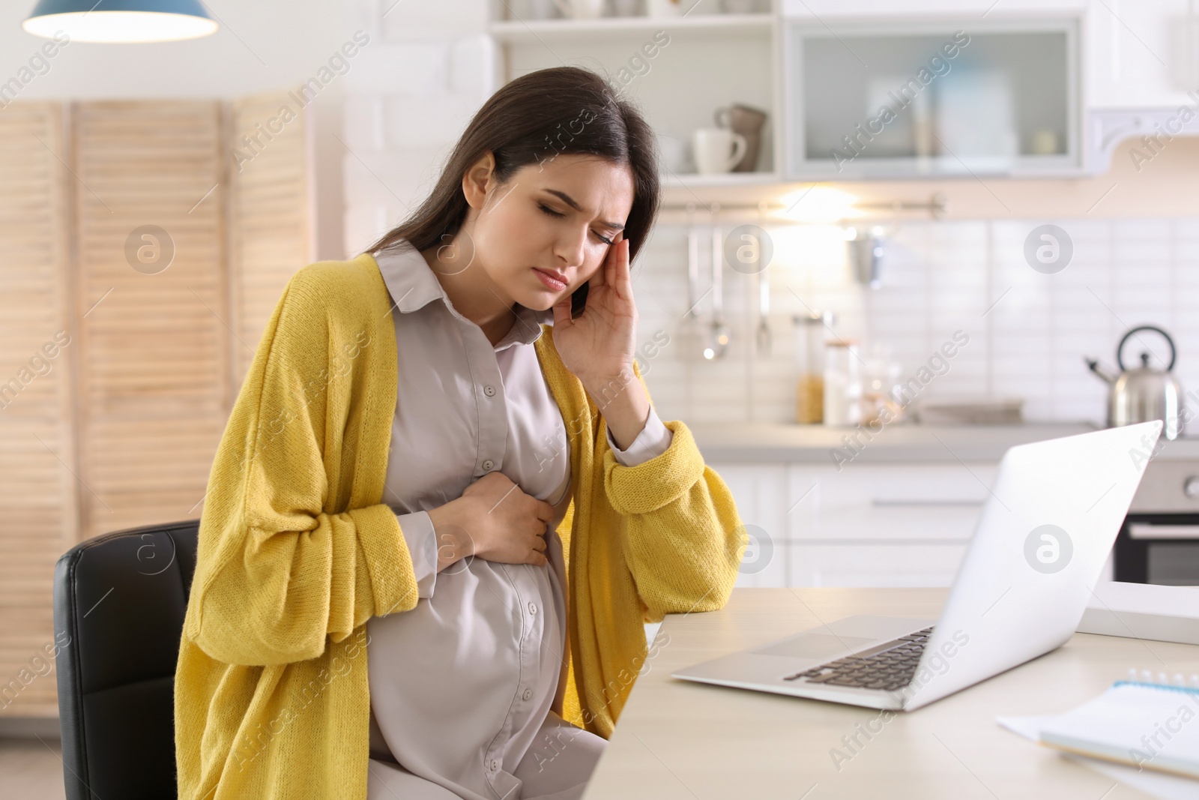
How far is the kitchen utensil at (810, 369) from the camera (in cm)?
300.6
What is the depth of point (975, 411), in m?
2.908
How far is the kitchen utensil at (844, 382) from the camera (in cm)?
286.1
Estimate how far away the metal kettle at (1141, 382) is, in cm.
256.1
